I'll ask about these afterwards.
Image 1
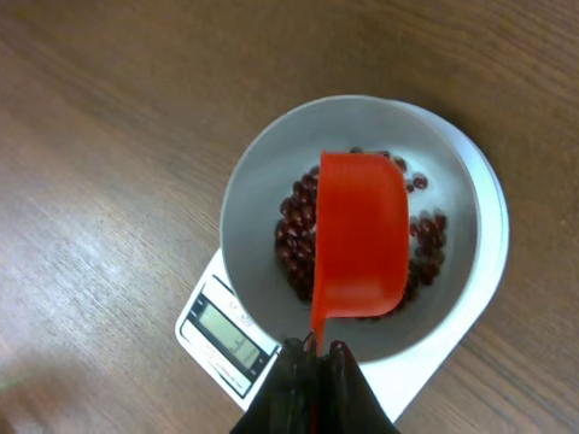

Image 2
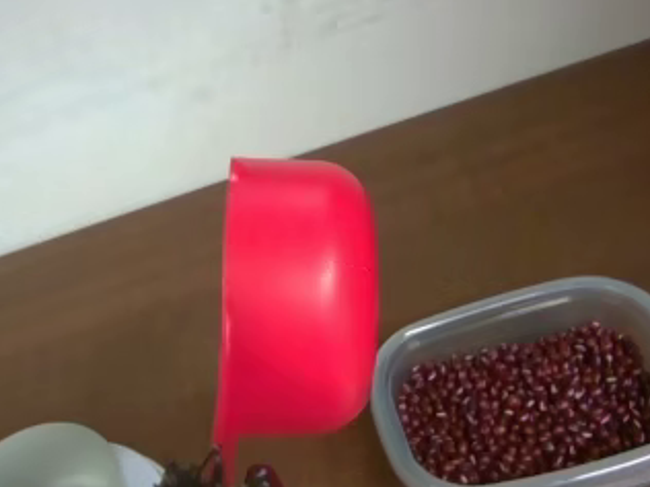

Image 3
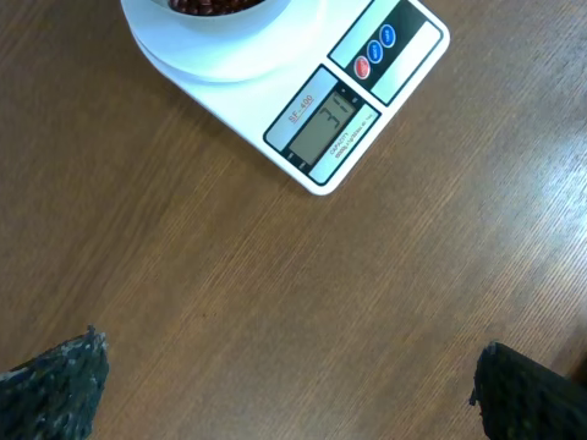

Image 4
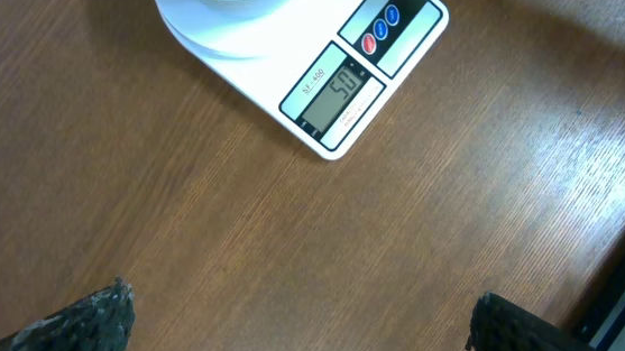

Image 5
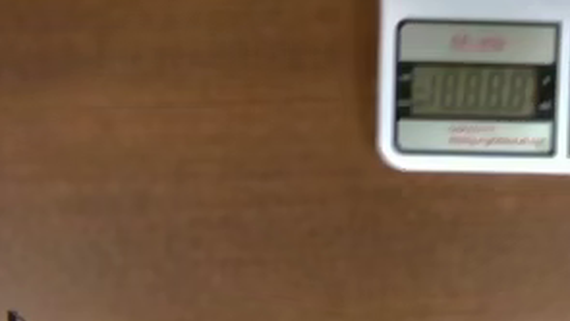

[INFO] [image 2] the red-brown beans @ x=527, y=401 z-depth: 0.382 meters
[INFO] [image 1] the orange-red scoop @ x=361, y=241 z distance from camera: 0.099 meters
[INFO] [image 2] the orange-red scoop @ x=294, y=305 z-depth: 0.093 meters
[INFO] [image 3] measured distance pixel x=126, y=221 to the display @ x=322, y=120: 0.165 meters
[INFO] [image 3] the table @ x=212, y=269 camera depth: 0.297 meters
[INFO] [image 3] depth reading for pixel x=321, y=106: 0.279 meters
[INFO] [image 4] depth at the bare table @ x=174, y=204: 0.299 meters
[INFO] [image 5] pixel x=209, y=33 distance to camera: 0.285 meters
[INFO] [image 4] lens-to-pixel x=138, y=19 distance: 0.311 meters
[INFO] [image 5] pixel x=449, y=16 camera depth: 0.254 meters
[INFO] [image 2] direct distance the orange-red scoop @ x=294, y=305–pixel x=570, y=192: 0.518 meters
